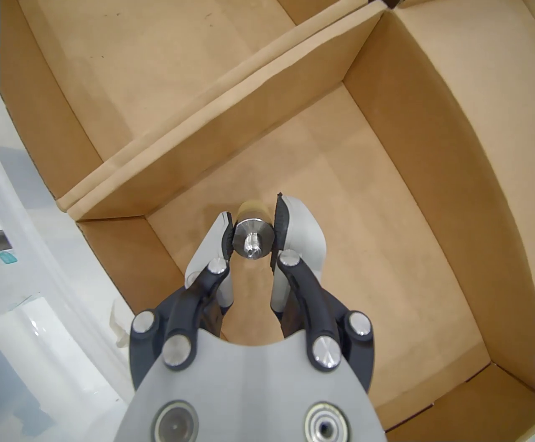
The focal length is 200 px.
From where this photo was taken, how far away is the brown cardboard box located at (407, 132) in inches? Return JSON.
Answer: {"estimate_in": 5.3}
